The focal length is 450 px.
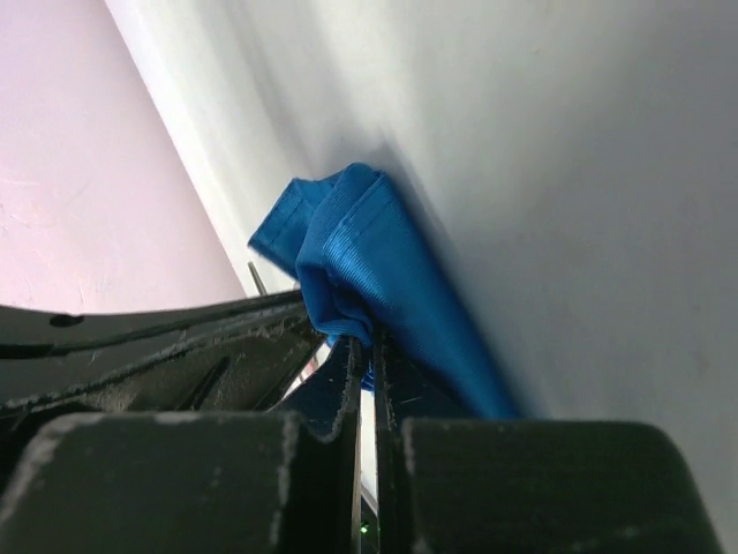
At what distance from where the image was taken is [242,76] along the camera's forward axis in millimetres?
203

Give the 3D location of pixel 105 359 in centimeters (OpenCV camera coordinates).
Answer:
(-7.6, 2.4, 12.6)

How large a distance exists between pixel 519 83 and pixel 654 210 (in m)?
0.031

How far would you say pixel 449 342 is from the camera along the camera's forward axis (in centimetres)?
11.8

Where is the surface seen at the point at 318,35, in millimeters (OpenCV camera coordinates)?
(-15, -69, 128)

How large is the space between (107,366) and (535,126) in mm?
124

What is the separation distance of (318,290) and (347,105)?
0.182 ft

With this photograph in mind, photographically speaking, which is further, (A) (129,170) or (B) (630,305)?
(A) (129,170)

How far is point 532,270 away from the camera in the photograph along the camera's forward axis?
9.7 cm

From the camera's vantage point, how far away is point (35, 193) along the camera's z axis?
1.849 ft

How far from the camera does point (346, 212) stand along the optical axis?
121mm

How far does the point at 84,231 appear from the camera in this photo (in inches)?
23.35

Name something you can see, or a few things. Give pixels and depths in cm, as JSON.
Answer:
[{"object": "napkin", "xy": [360, 247], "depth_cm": 12.0}]

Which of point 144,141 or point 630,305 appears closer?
point 630,305

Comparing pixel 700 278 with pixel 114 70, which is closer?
pixel 700 278

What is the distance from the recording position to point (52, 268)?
1.914 ft

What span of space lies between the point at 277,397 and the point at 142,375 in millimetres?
45

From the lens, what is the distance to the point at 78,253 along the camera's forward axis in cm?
59.4
